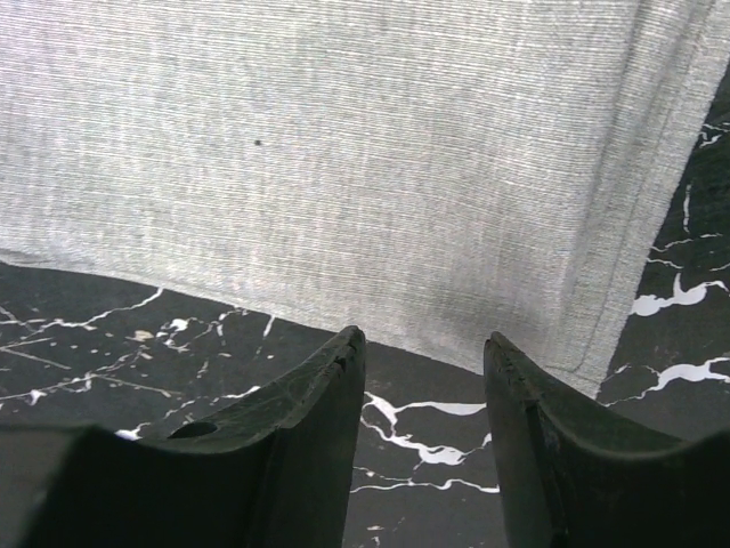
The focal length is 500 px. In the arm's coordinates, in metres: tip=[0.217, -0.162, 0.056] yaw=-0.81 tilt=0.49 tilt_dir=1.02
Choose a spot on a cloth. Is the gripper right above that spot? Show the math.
Cloth: at (390, 166)
Where the gripper would land: (438, 282)
Gap right in the picture ≈ -0.018 m
Gap up in the picture ≈ 0.043 m
Picture right, in the arm's axes = (cos(yaw), sin(yaw)) = (cos(-0.81), sin(-0.81)) = (0.689, -0.724)
Picture up, in the arm's axes = (-sin(yaw), cos(yaw)) = (0.724, 0.689)
Move = gap right × picture right + gap up × picture up = -0.018 × (0.689, -0.724) + 0.043 × (0.724, 0.689) = (0.019, 0.043) m
Target = tip + move = (0.217, -0.162) + (0.019, 0.043) = (0.236, -0.119) m
Distance to move = √(0.019² + 0.043²) = 0.047 m
Lined up (within 0.02 m)? 0.047 ≥ 0.02, so no
